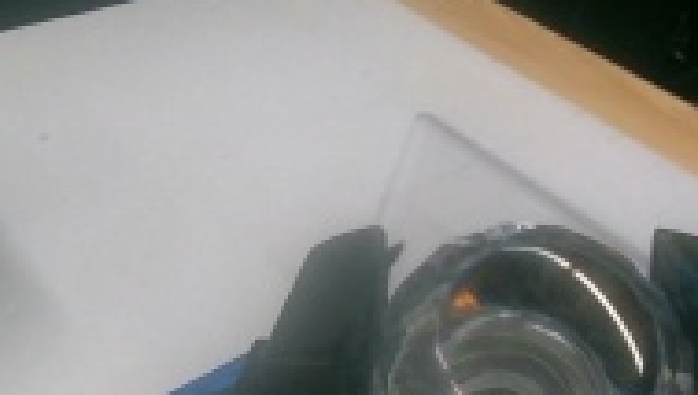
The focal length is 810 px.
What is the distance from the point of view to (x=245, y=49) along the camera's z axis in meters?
0.531

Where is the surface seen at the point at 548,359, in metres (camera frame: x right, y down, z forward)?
(0.021, 0.017, 0.083)

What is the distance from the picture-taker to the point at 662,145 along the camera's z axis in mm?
488

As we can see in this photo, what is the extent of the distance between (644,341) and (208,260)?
1.002ft

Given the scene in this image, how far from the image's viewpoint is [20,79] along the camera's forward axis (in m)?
0.494

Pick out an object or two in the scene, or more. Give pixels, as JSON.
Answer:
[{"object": "clear faceted knob", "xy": [529, 374]}]

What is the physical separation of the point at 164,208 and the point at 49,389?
113mm

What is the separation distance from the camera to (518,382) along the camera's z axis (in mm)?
83

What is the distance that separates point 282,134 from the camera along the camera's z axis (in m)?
0.456

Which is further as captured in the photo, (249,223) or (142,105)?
(142,105)

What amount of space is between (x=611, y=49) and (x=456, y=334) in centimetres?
159.4

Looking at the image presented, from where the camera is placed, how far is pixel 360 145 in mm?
449

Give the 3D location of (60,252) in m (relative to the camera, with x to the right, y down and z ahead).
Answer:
(-0.126, 0.026, 0.375)

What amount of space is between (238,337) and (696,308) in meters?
0.267

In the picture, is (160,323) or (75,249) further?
(75,249)

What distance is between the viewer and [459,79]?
20.07 inches

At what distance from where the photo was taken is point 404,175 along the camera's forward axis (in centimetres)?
31.0

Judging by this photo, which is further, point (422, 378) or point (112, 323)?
point (112, 323)
